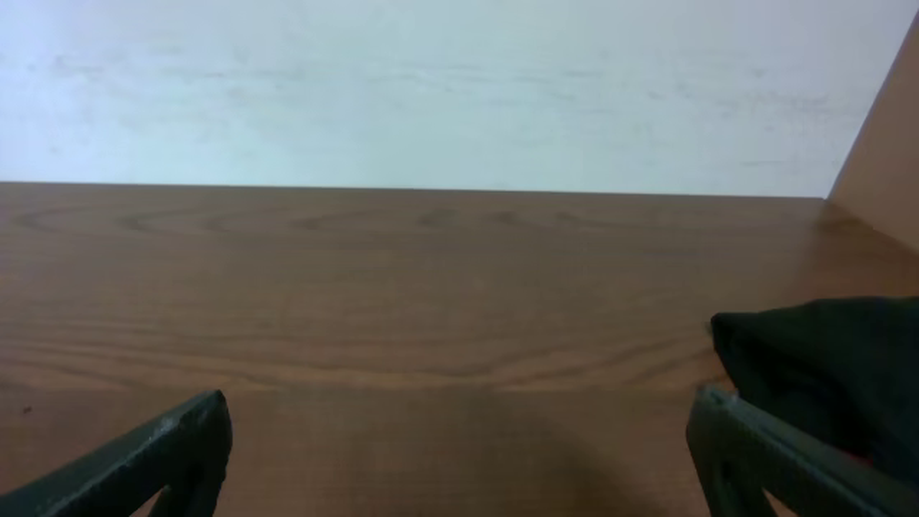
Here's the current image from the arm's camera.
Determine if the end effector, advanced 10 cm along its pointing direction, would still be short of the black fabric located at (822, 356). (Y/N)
Y.
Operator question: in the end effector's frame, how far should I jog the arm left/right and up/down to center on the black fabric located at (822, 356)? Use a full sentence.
To line the gripper up with the black fabric located at (822, 356) in its own frame, it should move 22.0 cm to the right and 10.0 cm down.
